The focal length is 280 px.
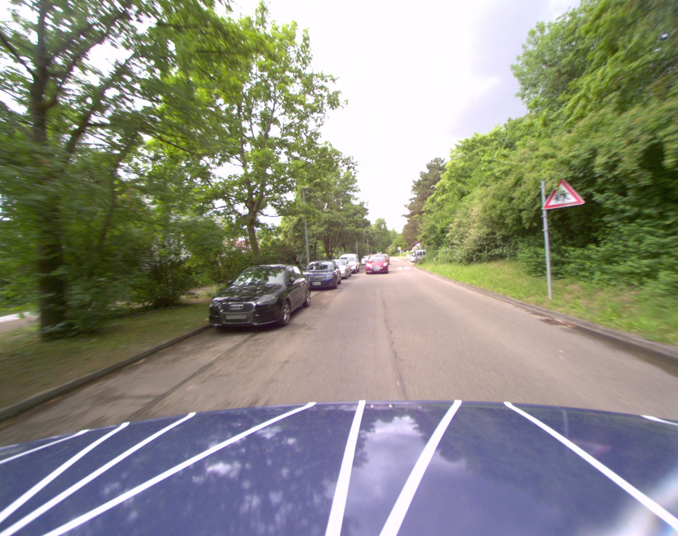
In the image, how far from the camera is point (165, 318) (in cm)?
831

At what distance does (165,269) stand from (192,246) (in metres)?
1.00

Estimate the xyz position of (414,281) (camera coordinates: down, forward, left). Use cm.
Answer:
(80, 1680, -466)

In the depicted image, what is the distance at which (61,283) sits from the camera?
5159mm

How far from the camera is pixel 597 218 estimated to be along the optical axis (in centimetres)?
666

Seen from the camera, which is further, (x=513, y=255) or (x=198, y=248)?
(x=513, y=255)

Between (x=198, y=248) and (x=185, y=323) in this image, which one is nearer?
(x=185, y=323)

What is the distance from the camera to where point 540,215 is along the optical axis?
326 inches

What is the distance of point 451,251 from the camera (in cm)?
1975

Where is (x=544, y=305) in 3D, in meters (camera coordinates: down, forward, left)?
(0.96, 6.78, -5.24)

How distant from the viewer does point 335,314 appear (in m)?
8.42

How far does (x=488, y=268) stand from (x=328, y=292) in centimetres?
837

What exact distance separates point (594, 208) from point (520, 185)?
2.16 m

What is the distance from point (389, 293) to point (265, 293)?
6883mm

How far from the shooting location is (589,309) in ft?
19.4

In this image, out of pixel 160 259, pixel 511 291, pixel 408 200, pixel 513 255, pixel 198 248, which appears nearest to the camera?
pixel 160 259

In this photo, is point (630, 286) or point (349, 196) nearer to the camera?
point (630, 286)

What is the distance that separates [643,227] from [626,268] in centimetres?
95

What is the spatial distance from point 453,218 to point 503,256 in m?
8.30

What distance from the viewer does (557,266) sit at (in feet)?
27.5

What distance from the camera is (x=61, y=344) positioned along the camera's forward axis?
5.55 m

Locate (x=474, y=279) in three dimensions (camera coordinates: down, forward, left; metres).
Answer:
(0.54, 12.17, -6.14)

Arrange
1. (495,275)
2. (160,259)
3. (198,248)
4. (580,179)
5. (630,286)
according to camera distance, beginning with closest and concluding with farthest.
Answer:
(630,286)
(580,179)
(160,259)
(198,248)
(495,275)
